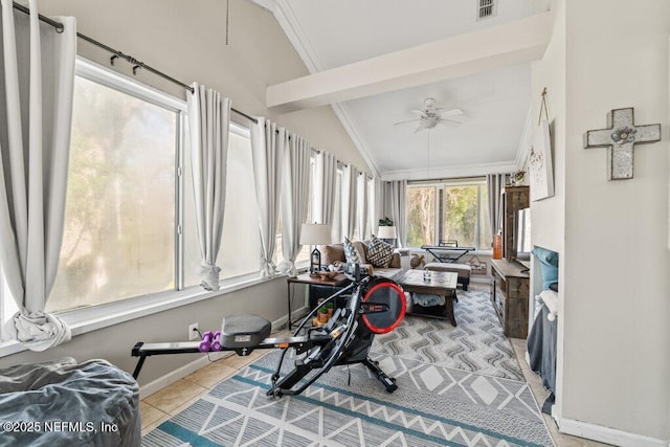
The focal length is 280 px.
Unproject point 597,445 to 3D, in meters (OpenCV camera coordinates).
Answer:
(1.40, 1.18, 1.50)

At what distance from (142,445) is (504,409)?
211 centimetres

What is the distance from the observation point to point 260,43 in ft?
10.2

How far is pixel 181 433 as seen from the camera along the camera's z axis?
61.9 inches

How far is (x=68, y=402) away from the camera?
3.70 ft

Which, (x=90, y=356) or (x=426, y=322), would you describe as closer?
(x=90, y=356)

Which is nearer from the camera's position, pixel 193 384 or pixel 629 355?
pixel 629 355

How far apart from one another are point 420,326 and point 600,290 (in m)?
1.94

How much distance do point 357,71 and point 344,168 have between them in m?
2.43

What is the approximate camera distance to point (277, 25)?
11.2 ft

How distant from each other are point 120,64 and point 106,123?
1.29ft

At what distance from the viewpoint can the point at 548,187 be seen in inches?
71.5

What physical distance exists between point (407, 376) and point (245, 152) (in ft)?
8.52

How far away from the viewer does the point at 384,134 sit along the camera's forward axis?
5.49m

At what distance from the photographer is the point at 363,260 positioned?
4973 mm

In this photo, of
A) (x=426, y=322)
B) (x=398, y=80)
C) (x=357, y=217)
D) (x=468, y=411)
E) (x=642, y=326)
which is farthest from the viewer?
(x=357, y=217)

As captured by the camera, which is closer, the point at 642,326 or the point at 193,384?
the point at 642,326

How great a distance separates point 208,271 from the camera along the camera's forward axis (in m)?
2.29

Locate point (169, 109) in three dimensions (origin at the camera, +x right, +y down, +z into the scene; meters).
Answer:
(-1.31, -0.90, 2.22)

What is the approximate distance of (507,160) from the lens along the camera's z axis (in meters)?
5.80

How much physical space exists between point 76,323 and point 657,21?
3569mm

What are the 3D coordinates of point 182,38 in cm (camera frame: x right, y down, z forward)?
(-121, -147, 223)

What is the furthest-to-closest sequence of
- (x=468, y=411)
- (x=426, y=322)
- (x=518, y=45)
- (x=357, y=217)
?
1. (x=357, y=217)
2. (x=426, y=322)
3. (x=518, y=45)
4. (x=468, y=411)
